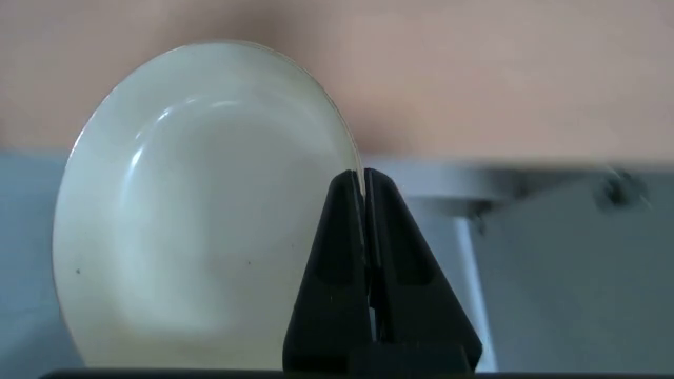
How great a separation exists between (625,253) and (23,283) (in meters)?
0.905

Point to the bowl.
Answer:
(200, 200)

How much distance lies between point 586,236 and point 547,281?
12.9 cm

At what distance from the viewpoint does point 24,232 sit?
0.619m

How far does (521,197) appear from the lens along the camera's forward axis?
545 mm

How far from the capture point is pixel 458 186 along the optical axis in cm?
57.8

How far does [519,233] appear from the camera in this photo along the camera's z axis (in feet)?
1.869

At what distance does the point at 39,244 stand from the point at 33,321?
144 mm

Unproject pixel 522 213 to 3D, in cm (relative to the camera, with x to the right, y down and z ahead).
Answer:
(29.7, 4.0, 54.6)

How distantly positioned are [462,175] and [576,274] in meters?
0.218

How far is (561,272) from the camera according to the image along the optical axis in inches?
17.73

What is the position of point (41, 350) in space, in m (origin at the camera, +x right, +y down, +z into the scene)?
(-0.567, 0.313, 0.662)

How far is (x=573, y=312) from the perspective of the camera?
1.435ft

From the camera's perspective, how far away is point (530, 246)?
0.535 metres

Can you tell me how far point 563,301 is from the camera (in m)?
0.453
